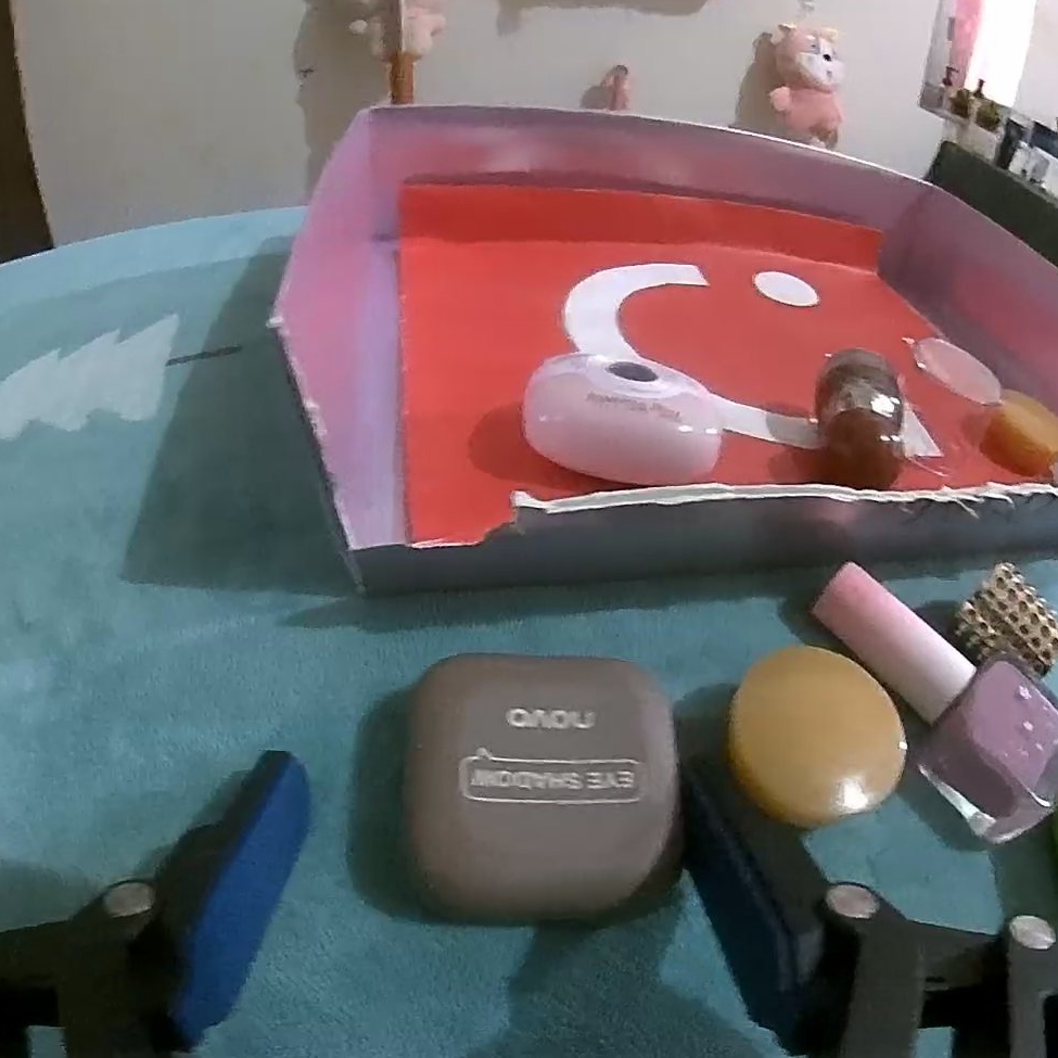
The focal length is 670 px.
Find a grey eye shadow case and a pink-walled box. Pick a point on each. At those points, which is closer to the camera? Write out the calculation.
Grey eye shadow case: pixel (543, 769), depth ~ 10.7 cm
Pink-walled box: pixel (989, 294), depth ~ 24.8 cm
Compare the depths: 10.7 < 24.8
Closer to the camera: grey eye shadow case
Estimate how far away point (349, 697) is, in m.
0.134
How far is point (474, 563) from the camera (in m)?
0.135
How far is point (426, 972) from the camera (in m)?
0.100
